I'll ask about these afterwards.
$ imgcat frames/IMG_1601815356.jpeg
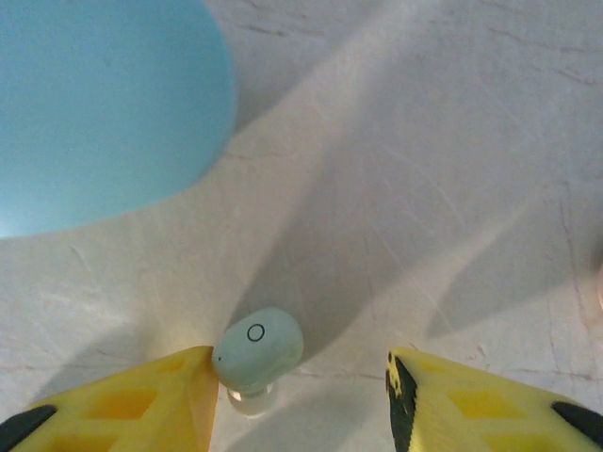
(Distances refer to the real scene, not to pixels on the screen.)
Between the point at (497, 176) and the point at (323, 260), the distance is 47 mm.
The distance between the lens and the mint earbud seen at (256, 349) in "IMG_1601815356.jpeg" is 83 mm.
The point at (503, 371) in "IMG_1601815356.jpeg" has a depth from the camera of 102 mm.
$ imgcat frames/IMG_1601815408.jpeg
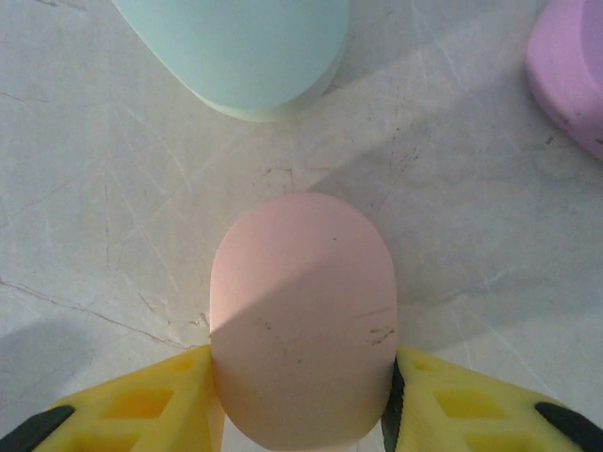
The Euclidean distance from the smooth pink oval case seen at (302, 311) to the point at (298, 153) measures 42 mm.
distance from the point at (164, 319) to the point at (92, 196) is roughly 41 mm
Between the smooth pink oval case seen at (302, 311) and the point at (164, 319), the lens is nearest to the smooth pink oval case seen at (302, 311).
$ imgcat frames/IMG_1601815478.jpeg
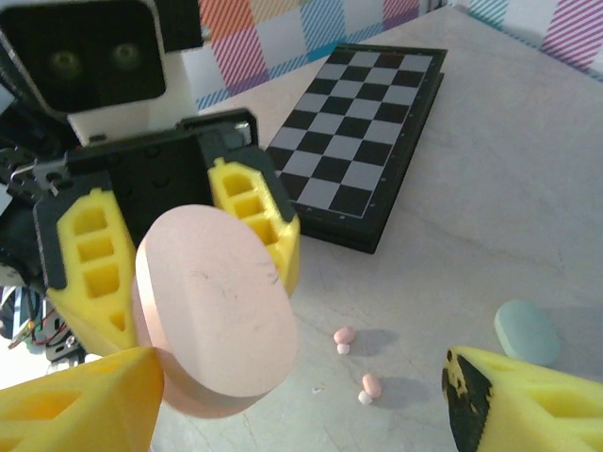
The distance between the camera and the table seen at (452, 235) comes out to 418 mm.
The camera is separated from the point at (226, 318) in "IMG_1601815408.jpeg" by 82 mm.
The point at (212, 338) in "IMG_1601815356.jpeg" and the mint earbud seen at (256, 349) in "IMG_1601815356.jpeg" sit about 15 mm from each other.
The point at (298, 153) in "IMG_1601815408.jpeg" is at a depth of 99 mm.
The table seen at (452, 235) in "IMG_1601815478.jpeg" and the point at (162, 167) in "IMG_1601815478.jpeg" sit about 351 mm from each other.
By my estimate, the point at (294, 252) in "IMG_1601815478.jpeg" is 135 mm from the camera.
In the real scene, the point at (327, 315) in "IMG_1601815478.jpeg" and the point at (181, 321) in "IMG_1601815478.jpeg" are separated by 312 mm, point to point.
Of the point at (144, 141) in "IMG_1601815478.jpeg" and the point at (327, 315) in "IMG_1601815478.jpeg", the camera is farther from the point at (327, 315) in "IMG_1601815478.jpeg".
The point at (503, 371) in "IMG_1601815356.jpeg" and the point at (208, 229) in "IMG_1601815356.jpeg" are 89 mm apart.
